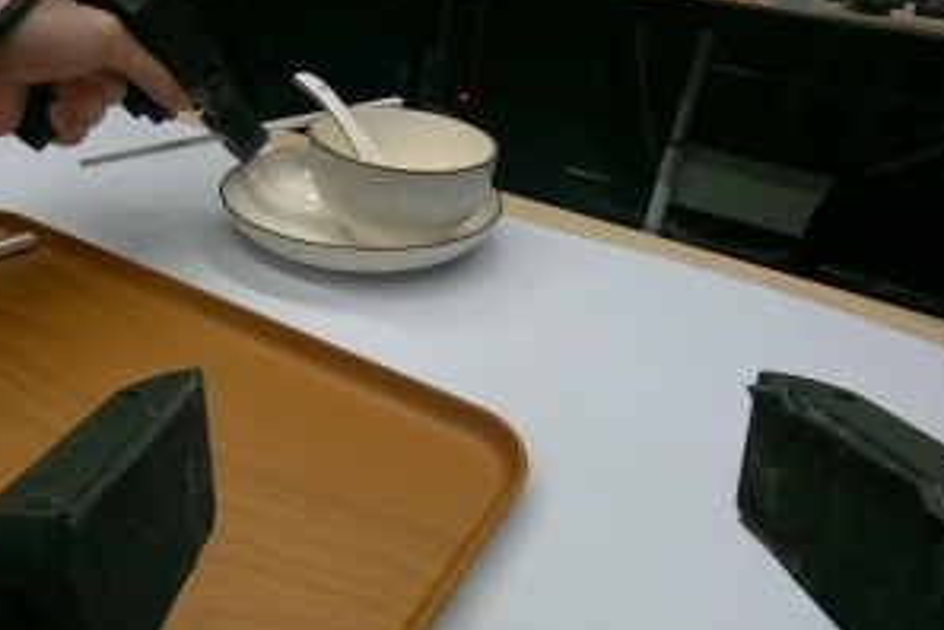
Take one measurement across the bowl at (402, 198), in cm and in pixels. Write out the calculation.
Physical size ~ 10.2 cm
Opposite edges: (313, 178), (491, 178)
Size in pixels = 491 - 313 = 178 px
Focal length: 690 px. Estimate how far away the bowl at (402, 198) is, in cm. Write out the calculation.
Distance = focal length * physical size / size in pixels = 690 * 10.2 / 178 = 39.5 cm
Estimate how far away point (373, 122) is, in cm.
45.4
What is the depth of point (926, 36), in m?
1.015
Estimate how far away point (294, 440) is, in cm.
28.5
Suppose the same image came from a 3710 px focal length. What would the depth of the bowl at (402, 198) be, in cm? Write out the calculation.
Distance = focal length * physical size / size in pixels = 3710 * 10.2 / 178 = 212.6 cm
